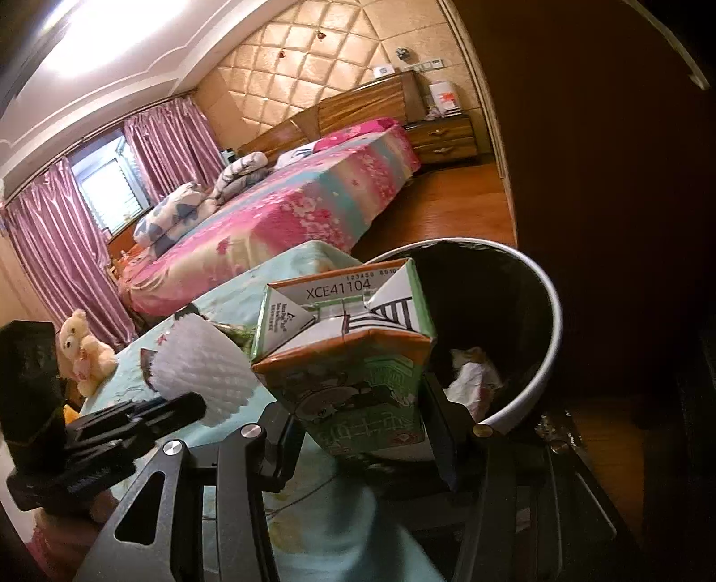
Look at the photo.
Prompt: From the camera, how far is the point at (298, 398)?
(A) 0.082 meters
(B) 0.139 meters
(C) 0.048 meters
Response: A

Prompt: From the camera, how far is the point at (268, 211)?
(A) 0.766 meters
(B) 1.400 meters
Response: A

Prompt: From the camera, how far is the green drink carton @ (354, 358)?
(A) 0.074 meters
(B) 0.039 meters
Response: A

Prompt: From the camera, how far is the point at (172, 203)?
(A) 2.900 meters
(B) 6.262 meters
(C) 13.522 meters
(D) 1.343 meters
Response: D

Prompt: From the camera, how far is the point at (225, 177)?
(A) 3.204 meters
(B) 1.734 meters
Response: B

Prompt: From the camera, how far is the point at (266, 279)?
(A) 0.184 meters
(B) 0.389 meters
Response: B

